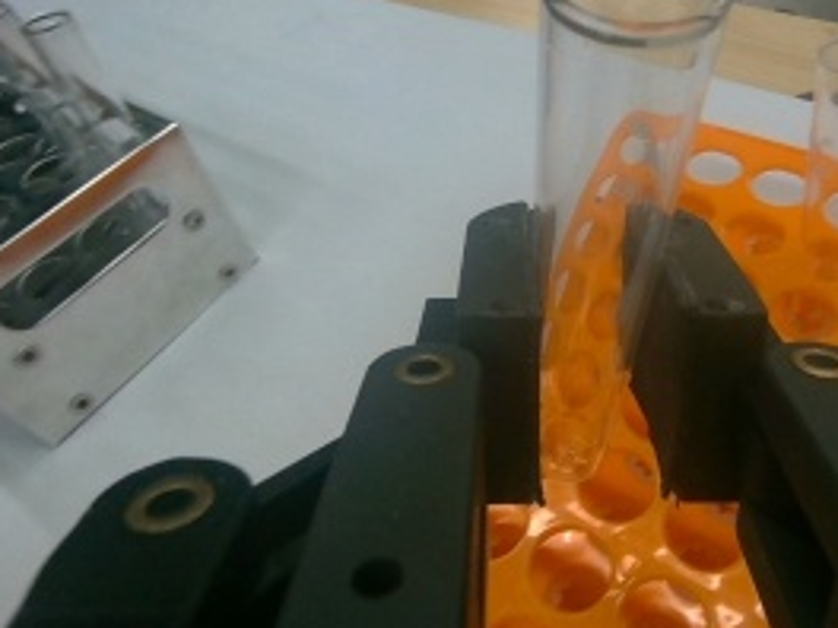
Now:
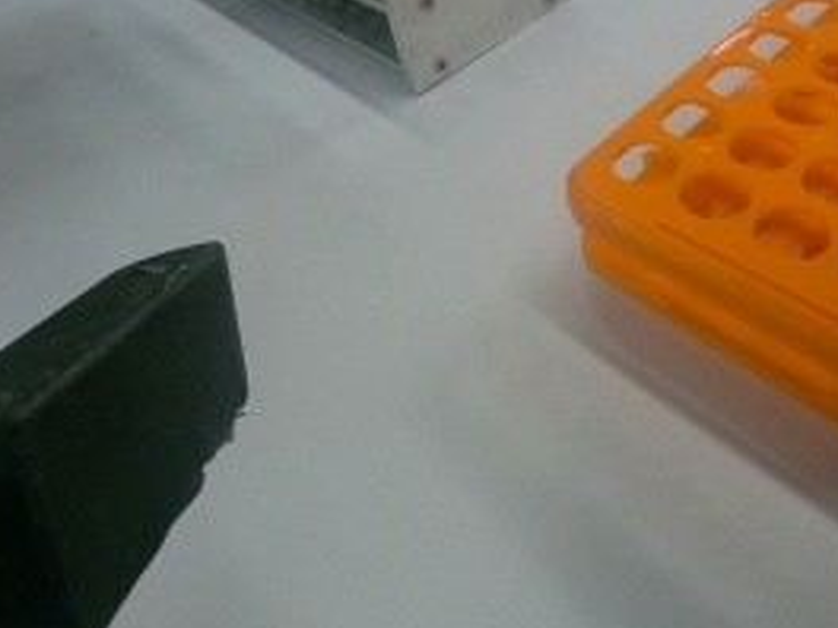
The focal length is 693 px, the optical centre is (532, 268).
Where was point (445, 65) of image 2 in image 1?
[88, 400]
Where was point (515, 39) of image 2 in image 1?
[187, 335]
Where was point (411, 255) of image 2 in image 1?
out of view
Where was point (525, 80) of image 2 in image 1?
[189, 410]
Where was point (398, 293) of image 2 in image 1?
out of view
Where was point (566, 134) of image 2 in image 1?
hidden
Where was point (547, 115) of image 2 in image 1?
hidden
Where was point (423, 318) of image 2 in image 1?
out of view
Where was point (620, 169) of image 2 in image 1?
out of view
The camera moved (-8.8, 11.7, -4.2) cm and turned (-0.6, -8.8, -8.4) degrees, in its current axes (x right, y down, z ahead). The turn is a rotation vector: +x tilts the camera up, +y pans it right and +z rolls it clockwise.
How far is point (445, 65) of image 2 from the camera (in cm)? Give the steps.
In image 1: (88, 400)
Lens distortion: small
With the camera's turn undone = (88, 400) rotated by (0.6, 8.8, 8.4) degrees = (214, 329)
Parallax in y = 329 - 65 = 264 px
Pixels from centre = 329 - 268 = 61 px
Depth = (focal length × move down - pixels from centre × move ahead) / parallax = (693 × 11.7 - 61 × (-4.2)) / 264 = (8108.1 - (-256.2)) / 264 = 8364.3 / 264 = 31.7 cm
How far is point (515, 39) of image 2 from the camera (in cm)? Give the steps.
In image 1: (187, 335)
Lens distortion: small
With the camera's turn undone = (187, 335) rotated by (0.6, 8.8, 8.4) degrees = (306, 283)
Parallax in y = 283 - 39 = 244 px
Pixels from centre = 283 - 268 = 15 px
Depth = (focal length × move down - pixels from centre × move ahead) / parallax = (693 × 11.7 - 15 × (-4.2)) / 244 = (8108.1 - (-63)) / 244 = 8171.1 / 244 = 33.5 cm
